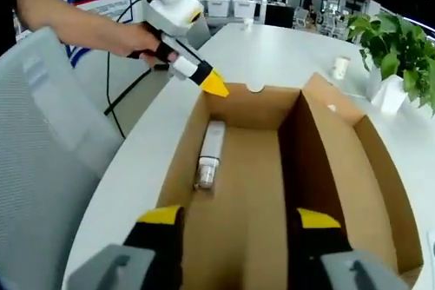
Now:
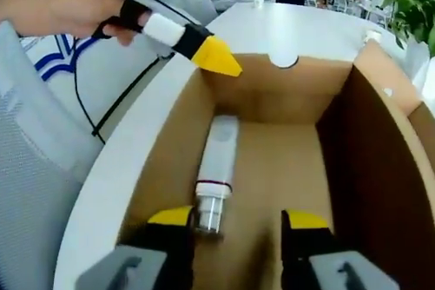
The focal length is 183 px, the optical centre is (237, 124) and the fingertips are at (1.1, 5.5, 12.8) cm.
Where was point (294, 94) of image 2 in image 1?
[261, 109]
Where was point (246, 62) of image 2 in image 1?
[231, 88]
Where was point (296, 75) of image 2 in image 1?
[262, 97]
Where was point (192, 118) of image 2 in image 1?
[200, 120]
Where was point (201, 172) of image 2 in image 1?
[202, 155]
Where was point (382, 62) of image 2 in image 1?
[326, 88]
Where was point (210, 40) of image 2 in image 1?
[212, 74]
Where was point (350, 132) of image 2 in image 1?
[297, 136]
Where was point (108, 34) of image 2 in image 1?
[140, 57]
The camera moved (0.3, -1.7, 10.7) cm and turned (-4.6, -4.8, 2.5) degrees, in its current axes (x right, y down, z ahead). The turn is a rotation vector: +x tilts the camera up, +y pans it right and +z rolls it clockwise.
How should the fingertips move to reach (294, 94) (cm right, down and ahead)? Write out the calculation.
Match in image 1: (261, 109)
Lens distortion: too large to triangulate
Depth ~ 18.6 cm
Right of the camera ~ 6.0 cm
Down from the camera ~ -3.2 cm
From the fingertips = (right, down, depth) - fingertips = (6.0, -3.2, 18.6) - (1.1, 5.5, 12.8) = (4.9, -8.7, 5.8) cm
Between the fingers? no
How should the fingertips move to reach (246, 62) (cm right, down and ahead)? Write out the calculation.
Match in image 1: (231, 88)
Lens distortion: too large to triangulate
Depth ~ 16.8 cm
Right of the camera ~ 0.8 cm
Down from the camera ~ -6.0 cm
From the fingertips = (right, down, depth) - fingertips = (0.8, -6.0, 16.8) - (1.1, 5.5, 12.8) = (-0.3, -11.5, 4.0) cm
Between the fingers? no
